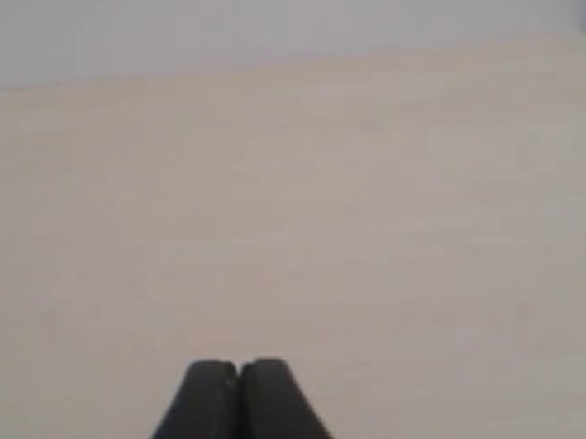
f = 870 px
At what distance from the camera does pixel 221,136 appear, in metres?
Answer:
Approximately 0.599 m.
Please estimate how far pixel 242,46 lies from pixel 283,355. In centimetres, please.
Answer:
Approximately 35.3 cm.
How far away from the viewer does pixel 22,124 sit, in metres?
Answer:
Approximately 0.618 m.
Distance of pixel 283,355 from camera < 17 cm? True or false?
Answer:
False.
